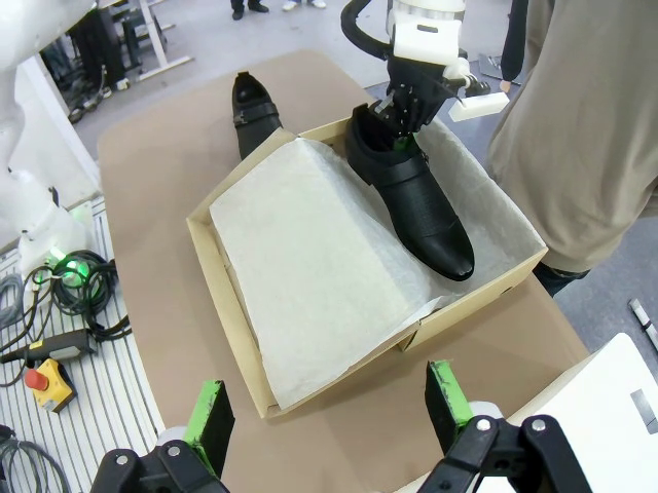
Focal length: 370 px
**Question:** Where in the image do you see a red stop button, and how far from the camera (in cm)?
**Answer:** (32, 379), 49.0 cm

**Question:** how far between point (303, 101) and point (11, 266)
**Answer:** The distance is about 82.4 cm.

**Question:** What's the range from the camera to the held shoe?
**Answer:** It's about 43.5 cm away.

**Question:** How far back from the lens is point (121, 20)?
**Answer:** The depth is 218.0 cm.

